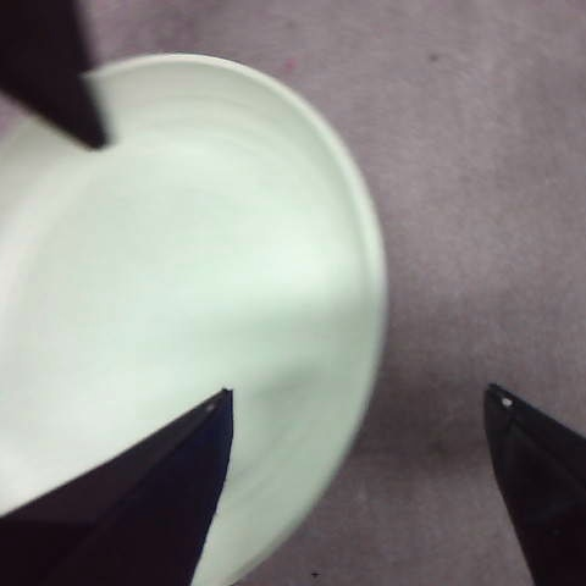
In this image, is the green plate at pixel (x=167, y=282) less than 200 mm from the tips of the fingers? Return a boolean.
True

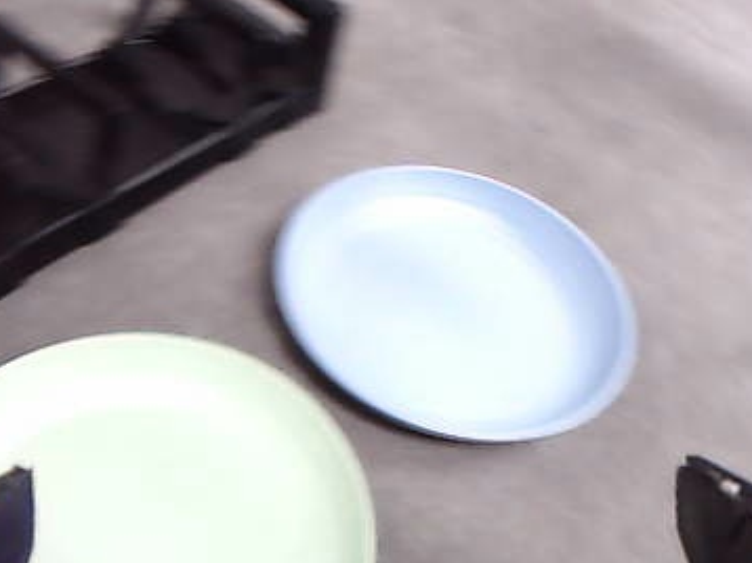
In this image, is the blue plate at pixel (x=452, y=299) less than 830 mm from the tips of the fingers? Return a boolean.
True

